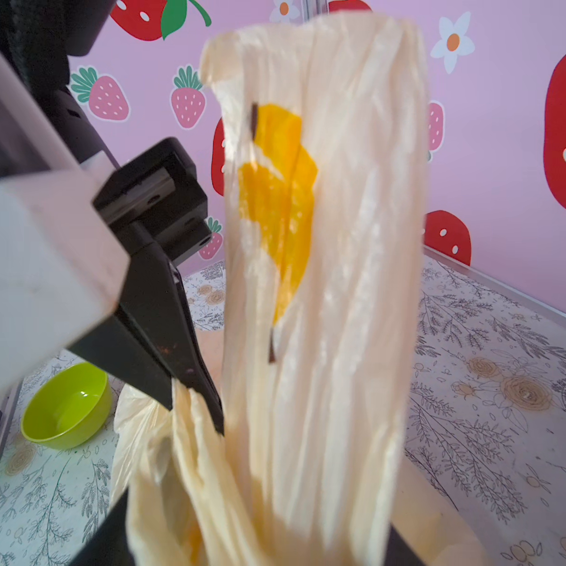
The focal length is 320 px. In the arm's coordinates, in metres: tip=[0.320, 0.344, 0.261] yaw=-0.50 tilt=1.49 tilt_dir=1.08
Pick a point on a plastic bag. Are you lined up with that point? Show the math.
Plastic bag: pixel (283, 492)
Going straight down, the gripper lands at: (241, 456)
Offset right in the image ≈ 0.012 m
Offset up in the image ≈ -0.021 m
Image right, in the arm's axes = (cos(yaw), sin(yaw)) = (cos(-0.50), sin(-0.50)) = (0.878, -0.479)
Image up, in the arm's axes = (-sin(yaw), cos(yaw)) = (0.479, 0.878)
Move = offset right × image right + offset up × image up = 0.012 × (0.878, -0.479) + (-0.021) × (0.479, 0.878) = (0.000, -0.024) m
New position = tip + move = (0.320, 0.344) + (0.000, -0.024) = (0.320, 0.320) m
Distance to move = √(0.000² + (-0.024)²) = 0.024 m
Lined up (within 0.02 m)? 0.024 ≥ 0.02, so no
